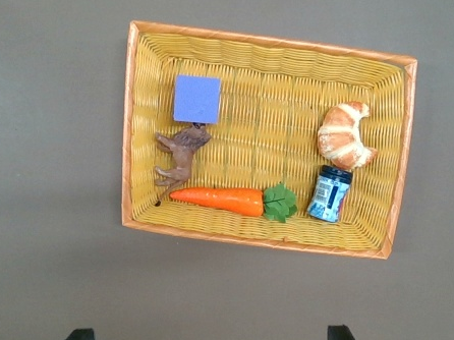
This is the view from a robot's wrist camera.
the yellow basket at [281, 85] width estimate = 0.391 metres
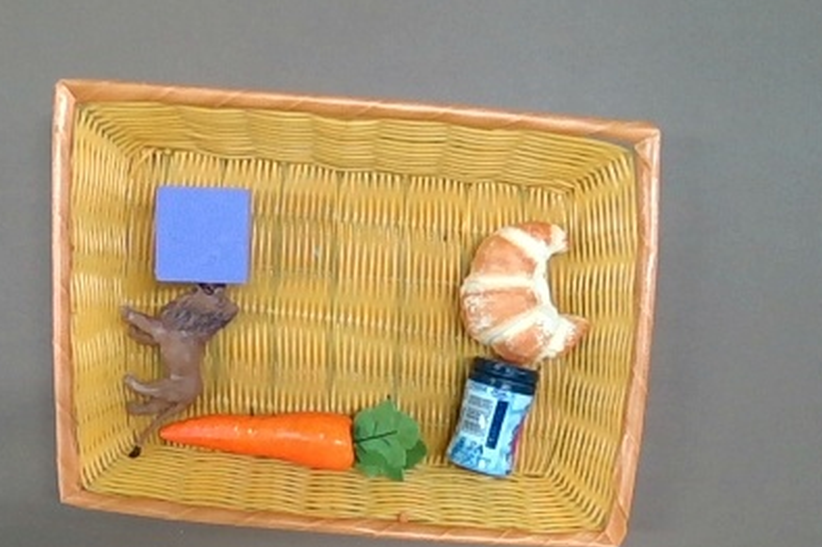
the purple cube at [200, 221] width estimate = 0.060 metres
